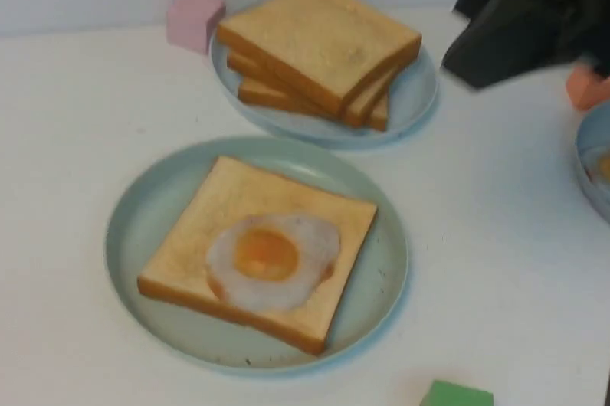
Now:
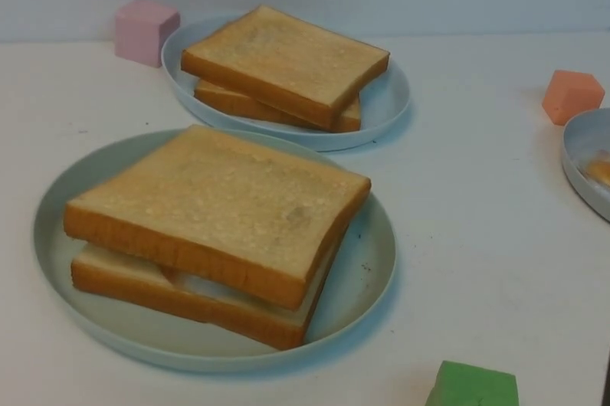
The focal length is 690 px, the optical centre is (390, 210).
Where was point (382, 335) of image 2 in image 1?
[391, 335]
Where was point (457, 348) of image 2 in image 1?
[454, 349]
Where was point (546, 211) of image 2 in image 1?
[552, 208]
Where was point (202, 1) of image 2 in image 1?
out of view
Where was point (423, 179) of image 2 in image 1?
[442, 175]
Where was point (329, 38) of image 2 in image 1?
[364, 28]
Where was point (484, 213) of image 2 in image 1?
[494, 210]
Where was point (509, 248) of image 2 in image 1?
[513, 247]
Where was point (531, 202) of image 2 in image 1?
[540, 198]
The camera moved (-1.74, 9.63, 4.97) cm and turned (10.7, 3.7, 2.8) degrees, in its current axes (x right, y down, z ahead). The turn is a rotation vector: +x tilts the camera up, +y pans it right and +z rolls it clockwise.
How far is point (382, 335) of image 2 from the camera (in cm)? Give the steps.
Match in image 1: (391, 335)
Lens distortion: small
Without the rotation = (391, 335) rotated by (-10.7, -3.7, -2.8) degrees = (355, 476)
Disparity in y = 476 - 335 = 141 px
Pixels from centre = 476 - 210 = 266 px
Depth = (focal length × move down - pixels from centre × move ahead) / disparity = (690 × 9.63 - 266 × 4.97) / 141 = (6644.7 - 1322.02) / 141 = 5322.68 / 141 = 37.7 cm
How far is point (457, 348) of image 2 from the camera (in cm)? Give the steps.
Match in image 1: (454, 349)
Lens distortion: small
Without the rotation = (454, 349) rotated by (-10.7, -3.7, -2.8) degrees = (422, 487)
Disparity in y = 487 - 348 = 139 px
Pixels from centre = 487 - 210 = 277 px
Depth = (focal length × move down - pixels from centre × move ahead) / disparity = (690 × 9.63 - 277 × 4.97) / 139 = (6644.7 - 1376.69) / 139 = 5268.01 / 139 = 37.9 cm
